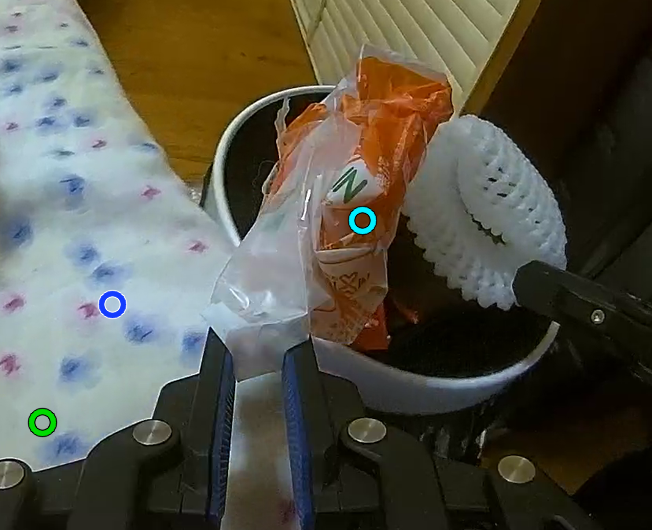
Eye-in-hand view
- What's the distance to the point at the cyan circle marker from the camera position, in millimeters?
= 115
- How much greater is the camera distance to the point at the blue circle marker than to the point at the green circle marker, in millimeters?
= 34
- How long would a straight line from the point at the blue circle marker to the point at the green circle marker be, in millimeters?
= 47
